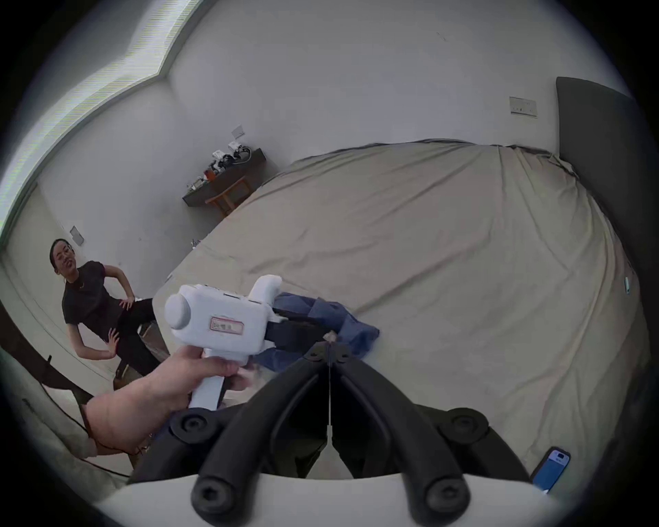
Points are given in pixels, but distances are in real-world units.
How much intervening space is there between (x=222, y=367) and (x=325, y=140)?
1.479 meters

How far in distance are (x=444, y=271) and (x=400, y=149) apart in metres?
0.902

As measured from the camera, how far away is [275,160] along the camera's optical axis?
159.0 cm

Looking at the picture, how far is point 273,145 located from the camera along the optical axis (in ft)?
4.792

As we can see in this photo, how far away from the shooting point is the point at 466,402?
0.628 ft

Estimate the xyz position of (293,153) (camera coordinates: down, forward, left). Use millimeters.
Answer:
(-929, 1452, 302)

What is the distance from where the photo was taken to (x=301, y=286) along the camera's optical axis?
46.8cm

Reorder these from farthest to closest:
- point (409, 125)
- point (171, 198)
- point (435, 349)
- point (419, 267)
point (171, 198), point (409, 125), point (419, 267), point (435, 349)

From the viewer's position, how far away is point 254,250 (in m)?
0.670

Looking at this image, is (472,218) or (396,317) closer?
(396,317)

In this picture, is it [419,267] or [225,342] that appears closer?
[225,342]

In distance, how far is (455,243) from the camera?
39.1 centimetres

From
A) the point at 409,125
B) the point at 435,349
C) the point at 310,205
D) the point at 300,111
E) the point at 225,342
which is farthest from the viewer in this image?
the point at 300,111

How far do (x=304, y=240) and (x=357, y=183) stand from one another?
0.369m

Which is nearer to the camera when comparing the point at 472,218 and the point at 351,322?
the point at 351,322

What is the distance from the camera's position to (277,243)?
0.647m

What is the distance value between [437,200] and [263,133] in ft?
5.162

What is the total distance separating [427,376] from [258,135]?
6.361ft

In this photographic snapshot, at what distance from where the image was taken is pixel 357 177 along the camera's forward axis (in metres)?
0.811

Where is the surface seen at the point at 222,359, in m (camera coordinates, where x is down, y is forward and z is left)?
(0.118, 0.199, 0.132)

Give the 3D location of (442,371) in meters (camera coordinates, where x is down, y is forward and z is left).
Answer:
(0.166, 0.241, -0.175)

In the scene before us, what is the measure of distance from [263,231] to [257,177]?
1.277 meters

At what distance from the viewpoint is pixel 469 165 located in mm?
601
